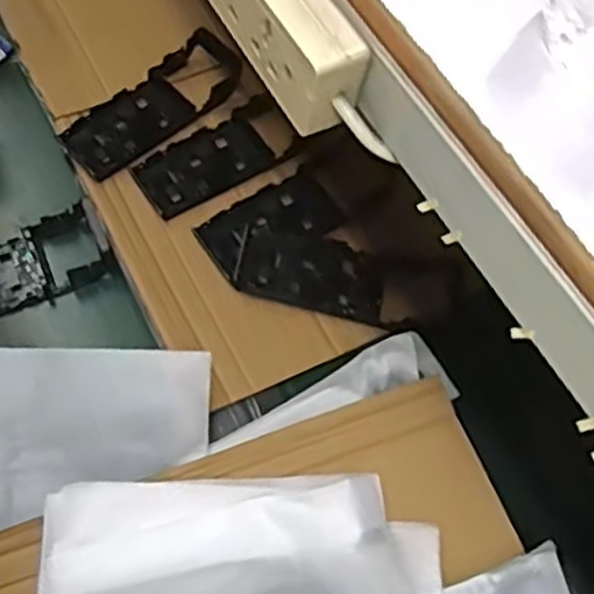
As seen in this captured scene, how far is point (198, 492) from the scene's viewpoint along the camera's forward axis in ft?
2.02

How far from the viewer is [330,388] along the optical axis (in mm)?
713

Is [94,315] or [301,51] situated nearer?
[301,51]

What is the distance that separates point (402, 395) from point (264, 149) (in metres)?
0.34

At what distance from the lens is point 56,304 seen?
78.6cm

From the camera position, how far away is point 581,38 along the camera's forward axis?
0.35 metres

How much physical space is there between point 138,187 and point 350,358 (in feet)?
0.95

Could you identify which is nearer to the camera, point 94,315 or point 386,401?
point 386,401

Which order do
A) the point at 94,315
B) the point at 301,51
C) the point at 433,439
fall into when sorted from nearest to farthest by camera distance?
the point at 301,51 < the point at 433,439 < the point at 94,315

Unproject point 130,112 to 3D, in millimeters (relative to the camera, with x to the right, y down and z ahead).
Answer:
(-193, -213, 870)

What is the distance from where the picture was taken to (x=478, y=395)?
75.4 cm

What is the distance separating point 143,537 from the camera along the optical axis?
59.3cm

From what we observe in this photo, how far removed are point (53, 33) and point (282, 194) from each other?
0.52 meters

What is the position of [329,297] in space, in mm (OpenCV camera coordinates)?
(29, 0, 796)

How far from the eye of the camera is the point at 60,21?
1113mm

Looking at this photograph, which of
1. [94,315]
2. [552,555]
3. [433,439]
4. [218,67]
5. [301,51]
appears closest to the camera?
[301,51]

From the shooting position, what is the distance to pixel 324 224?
0.84 meters

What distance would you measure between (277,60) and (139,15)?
0.85 meters

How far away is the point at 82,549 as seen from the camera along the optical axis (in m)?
0.58

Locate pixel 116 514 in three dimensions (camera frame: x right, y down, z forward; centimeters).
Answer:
(-14.3, 17.1, 59.8)

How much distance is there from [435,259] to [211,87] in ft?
1.05

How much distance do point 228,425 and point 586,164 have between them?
47.0 centimetres

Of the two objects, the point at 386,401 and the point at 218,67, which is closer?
the point at 386,401
